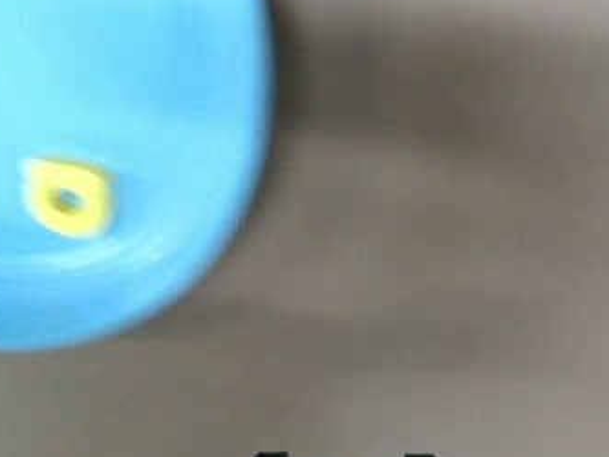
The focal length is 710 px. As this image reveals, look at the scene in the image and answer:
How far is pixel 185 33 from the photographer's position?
0.21m

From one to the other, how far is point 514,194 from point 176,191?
4.17 inches

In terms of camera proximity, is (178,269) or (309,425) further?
(309,425)

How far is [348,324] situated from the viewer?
0.25 metres

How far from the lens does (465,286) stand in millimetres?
232

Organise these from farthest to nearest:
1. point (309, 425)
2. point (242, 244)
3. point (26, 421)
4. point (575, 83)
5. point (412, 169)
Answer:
point (26, 421) → point (309, 425) → point (242, 244) → point (412, 169) → point (575, 83)

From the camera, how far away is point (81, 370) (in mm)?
279

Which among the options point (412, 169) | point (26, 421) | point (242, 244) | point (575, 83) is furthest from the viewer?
point (26, 421)

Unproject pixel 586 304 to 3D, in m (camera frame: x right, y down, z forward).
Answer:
(0.094, 0.025, 0.226)

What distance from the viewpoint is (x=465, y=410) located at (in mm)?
253

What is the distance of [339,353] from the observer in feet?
0.83

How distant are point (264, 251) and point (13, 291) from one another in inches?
3.44

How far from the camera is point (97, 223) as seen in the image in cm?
23.8

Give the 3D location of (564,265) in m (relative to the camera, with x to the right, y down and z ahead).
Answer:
(0.084, 0.012, 0.222)

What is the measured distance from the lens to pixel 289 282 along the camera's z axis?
0.802ft

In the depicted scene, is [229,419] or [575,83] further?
[229,419]

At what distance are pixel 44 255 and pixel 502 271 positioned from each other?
0.15 meters

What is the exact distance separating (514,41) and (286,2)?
0.219ft

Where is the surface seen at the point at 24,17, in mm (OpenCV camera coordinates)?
(-82, -63, 220)

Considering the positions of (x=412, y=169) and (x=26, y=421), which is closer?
(x=412, y=169)

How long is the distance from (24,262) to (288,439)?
114 mm

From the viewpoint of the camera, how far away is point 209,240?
8.39 inches

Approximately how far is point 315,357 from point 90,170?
0.10 meters
